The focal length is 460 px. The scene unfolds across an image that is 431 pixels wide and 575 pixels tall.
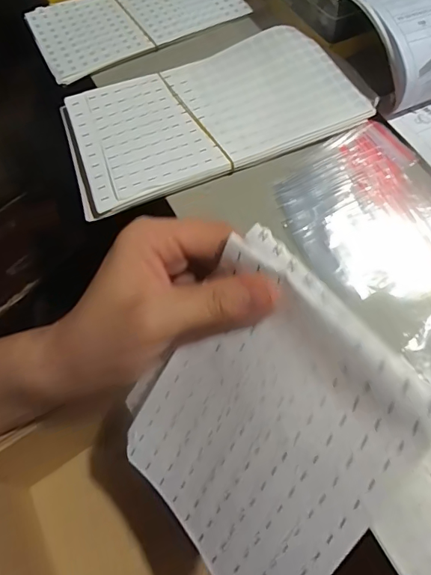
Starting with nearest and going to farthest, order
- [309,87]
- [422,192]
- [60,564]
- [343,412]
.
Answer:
1. [343,412]
2. [422,192]
3. [309,87]
4. [60,564]

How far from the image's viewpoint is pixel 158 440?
0.311m

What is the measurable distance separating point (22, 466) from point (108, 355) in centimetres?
21.0

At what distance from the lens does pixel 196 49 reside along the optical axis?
1.454 ft

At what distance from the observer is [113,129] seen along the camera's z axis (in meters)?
0.371

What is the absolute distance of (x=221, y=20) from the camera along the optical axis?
0.440 metres

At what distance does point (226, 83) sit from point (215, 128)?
53mm

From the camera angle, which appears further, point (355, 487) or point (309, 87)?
point (309, 87)

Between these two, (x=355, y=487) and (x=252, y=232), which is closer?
(x=355, y=487)

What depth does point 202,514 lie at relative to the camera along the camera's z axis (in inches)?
11.69

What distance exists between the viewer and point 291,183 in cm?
35.0

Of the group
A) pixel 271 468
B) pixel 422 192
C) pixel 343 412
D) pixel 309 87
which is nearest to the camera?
pixel 343 412

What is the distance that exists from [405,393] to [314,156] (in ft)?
0.693

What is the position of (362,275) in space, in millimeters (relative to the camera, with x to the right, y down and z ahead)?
(102, -11, 319)

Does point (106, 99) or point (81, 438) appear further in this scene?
point (81, 438)

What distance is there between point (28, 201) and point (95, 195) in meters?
0.409

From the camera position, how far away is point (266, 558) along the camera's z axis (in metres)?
0.270

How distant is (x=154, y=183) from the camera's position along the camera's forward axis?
0.346 meters

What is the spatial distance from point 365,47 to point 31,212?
521 millimetres

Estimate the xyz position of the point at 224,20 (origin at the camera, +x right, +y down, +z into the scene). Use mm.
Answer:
(8, -290, 440)

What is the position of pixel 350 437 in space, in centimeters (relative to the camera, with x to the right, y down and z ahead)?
(6.2, 6.4, 23.0)

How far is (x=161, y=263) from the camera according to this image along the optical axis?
0.250 m

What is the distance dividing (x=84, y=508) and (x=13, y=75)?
963 mm
